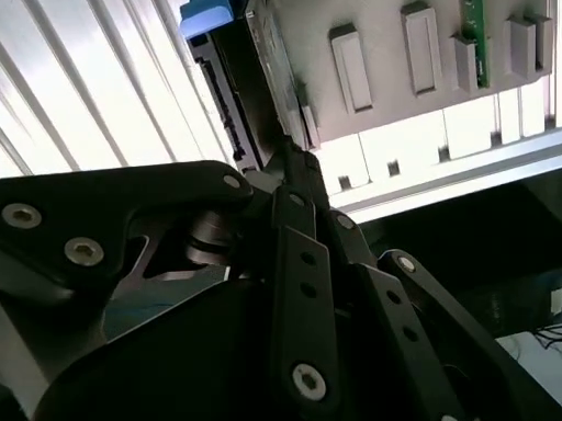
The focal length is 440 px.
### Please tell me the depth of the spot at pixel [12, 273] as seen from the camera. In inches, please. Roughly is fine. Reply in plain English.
Relative to the camera, the spot at pixel [12, 273] sits at a depth of 3 in.

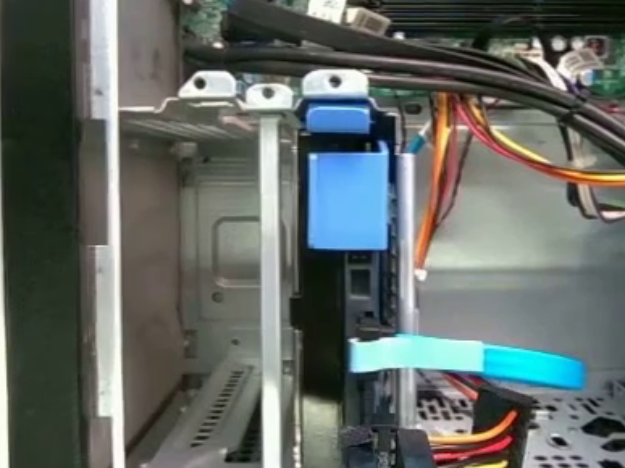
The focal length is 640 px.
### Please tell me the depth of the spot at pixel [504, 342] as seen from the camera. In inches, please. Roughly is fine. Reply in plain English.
Relative to the camera, the spot at pixel [504, 342] sits at a depth of 13 in.

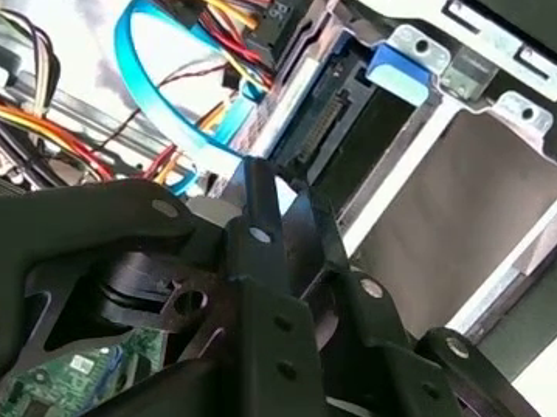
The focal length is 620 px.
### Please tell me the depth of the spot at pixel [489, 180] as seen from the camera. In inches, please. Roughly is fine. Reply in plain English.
Relative to the camera, the spot at pixel [489, 180] sits at a depth of 10 in.

